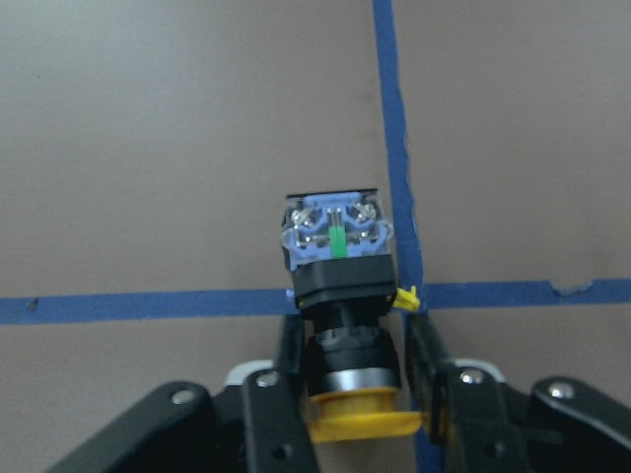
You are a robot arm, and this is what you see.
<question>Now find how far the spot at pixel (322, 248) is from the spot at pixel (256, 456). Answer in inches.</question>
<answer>They're about 3.0 in apart.</answer>
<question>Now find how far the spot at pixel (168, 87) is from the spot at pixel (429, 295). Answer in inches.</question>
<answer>They're about 5.7 in apart.</answer>
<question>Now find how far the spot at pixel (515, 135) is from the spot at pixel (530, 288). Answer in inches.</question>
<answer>They're about 2.7 in apart.</answer>
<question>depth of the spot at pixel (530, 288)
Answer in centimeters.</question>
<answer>Around 17.7 cm.</answer>
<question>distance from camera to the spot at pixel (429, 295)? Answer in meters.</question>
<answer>Roughly 0.174 m from the viewpoint.</answer>
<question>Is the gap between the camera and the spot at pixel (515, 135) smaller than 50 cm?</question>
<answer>Yes.</answer>
